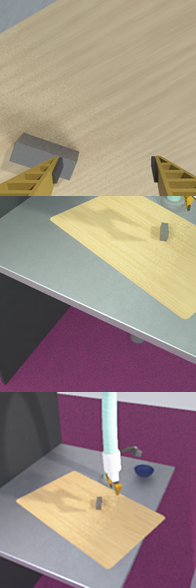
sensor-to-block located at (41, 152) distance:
264 mm
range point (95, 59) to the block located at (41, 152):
114 mm
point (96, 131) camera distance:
287 mm
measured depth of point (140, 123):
284 mm
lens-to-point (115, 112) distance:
281 mm
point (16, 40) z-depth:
266 mm
